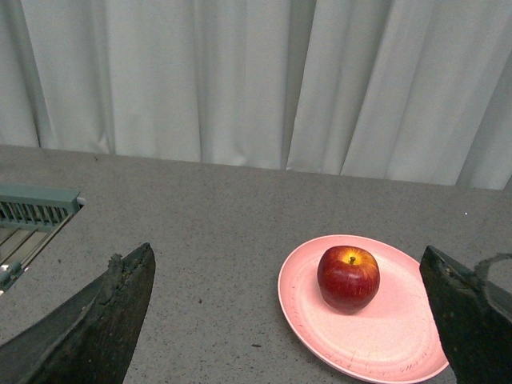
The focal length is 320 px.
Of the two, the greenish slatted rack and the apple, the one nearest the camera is the apple.
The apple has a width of 7.4 centimetres.
